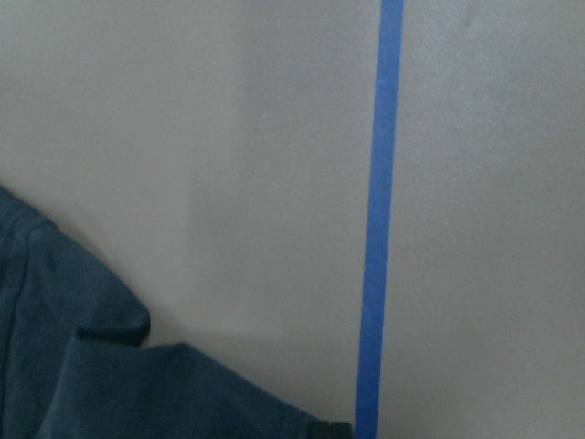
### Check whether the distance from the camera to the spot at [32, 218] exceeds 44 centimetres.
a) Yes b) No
b

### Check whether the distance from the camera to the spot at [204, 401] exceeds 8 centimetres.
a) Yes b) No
a

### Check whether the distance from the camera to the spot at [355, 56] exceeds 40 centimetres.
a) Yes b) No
b

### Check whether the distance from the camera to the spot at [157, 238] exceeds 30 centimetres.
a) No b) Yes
a

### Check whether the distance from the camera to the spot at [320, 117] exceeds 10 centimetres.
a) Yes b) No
a

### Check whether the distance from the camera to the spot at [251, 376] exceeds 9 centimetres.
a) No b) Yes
b

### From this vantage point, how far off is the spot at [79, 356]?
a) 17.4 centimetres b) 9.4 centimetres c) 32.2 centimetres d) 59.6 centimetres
a

